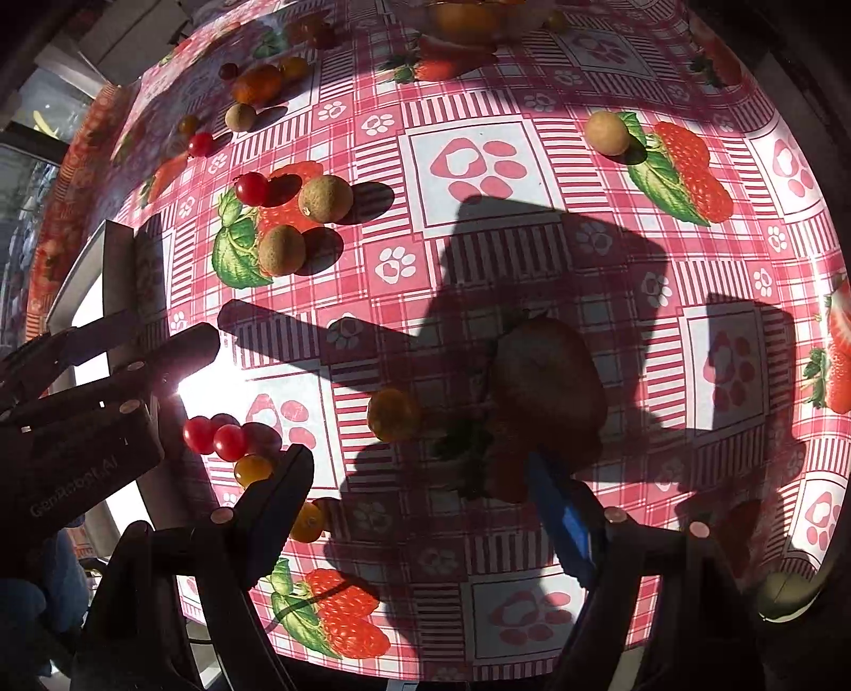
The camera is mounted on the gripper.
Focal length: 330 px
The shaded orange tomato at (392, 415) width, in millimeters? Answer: 23
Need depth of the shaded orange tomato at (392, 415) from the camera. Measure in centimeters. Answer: 13.3
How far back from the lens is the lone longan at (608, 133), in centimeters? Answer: 11.1
